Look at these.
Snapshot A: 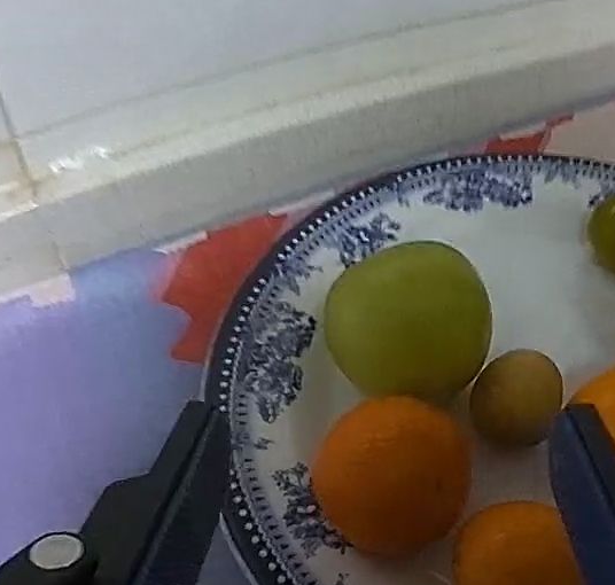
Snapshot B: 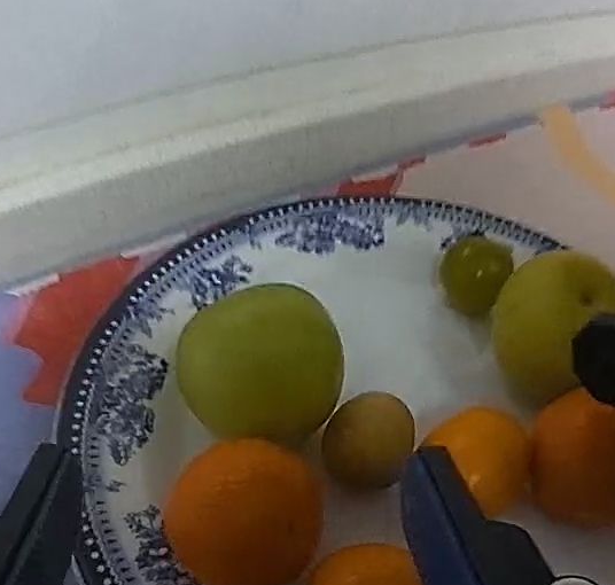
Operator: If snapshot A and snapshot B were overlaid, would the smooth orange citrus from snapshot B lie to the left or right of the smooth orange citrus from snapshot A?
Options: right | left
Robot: left
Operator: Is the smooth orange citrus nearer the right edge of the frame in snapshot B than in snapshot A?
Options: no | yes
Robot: no
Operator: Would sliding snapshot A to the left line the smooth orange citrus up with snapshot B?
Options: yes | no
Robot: yes
